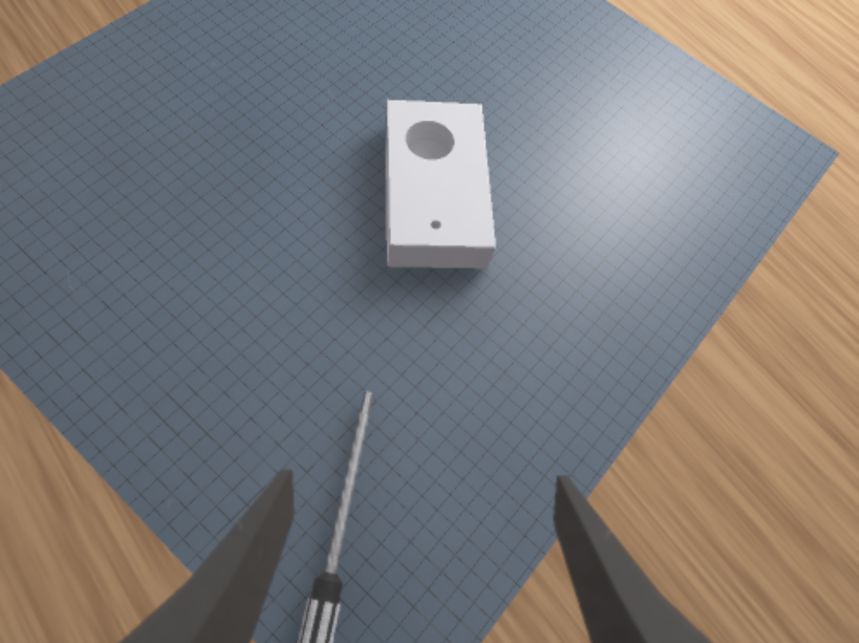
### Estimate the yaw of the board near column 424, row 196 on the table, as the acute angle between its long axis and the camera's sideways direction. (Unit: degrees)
88

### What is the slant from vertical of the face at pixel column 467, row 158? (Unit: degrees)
90

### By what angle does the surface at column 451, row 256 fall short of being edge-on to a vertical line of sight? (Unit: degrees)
0

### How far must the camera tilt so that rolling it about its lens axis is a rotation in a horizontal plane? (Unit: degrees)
25

